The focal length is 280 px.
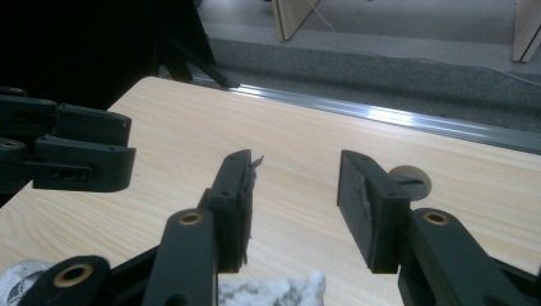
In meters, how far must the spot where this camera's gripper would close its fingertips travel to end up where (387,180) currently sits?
0.041

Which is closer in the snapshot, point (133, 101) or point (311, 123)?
point (311, 123)

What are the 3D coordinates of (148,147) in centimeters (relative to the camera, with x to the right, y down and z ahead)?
(-19.7, -1.1, 45.1)

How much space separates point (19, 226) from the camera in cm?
40.4

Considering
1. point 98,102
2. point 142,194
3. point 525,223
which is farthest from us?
point 98,102

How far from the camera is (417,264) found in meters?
0.067

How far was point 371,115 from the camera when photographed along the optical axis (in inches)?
47.70

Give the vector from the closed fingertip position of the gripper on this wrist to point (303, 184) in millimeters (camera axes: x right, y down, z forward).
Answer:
(34, 30, 240)

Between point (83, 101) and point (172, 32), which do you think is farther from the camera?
point (172, 32)

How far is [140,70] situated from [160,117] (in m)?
1.016

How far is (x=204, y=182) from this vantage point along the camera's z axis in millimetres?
386

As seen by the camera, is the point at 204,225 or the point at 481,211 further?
the point at 481,211

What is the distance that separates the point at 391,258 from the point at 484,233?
0.273 meters

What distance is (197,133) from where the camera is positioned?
0.450 meters

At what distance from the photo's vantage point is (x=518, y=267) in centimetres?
25.3

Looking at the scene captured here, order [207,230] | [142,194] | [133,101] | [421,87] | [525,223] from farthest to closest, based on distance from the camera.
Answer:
1. [421,87]
2. [133,101]
3. [142,194]
4. [525,223]
5. [207,230]

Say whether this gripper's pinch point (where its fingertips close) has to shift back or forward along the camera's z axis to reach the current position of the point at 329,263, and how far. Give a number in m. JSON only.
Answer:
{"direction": "forward", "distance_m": 0.176}

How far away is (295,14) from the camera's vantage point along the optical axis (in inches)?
64.93

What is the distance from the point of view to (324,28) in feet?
5.564

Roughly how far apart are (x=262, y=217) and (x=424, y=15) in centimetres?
179.4

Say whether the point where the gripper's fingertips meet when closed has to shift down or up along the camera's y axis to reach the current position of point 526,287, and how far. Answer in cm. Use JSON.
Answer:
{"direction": "down", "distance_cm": 2.0}

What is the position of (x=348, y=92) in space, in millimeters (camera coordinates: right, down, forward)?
(389, -301, 1350)

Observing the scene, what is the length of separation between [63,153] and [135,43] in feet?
4.560

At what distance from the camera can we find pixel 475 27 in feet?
4.801

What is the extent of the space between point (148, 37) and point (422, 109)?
1.314 meters

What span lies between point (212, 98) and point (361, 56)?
1.233m

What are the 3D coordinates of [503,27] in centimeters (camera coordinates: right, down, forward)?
(121.0, -65.5, 142.2)
